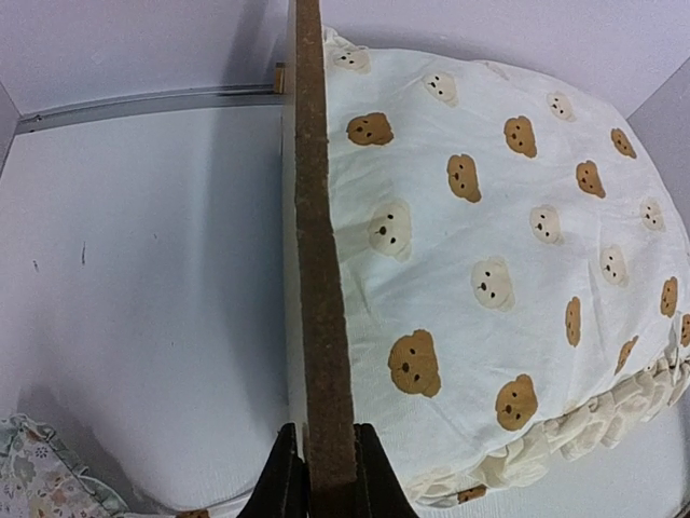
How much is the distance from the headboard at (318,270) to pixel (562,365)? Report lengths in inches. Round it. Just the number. 9
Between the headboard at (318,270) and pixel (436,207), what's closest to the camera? headboard at (318,270)
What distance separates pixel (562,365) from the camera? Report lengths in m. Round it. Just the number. 0.22
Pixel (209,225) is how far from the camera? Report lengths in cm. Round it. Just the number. 36
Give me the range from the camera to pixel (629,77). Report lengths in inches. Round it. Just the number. 19
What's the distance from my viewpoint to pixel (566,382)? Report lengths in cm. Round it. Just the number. 22
